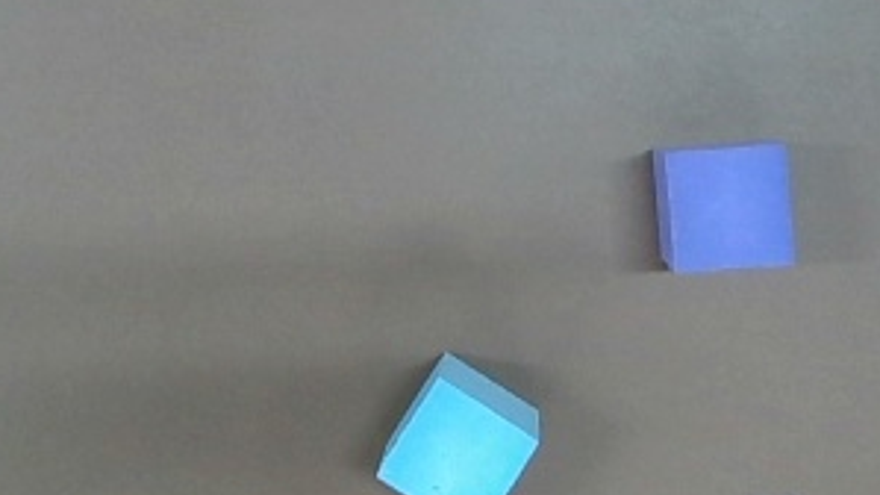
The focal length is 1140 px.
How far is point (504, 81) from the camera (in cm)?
61.9
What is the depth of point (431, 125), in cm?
62.0
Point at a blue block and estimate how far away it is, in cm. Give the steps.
Position in the image: (463, 443)
Edges: (406, 411), (514, 479)
Apparent span = √((514 - 406)² + (479 - 411)²) = 128 px
Real span ≈ 6.2 cm
Distance = focal length · real span / apparent span = 1140 · 6.2 / 128 = 55.2 cm
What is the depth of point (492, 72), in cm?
61.9
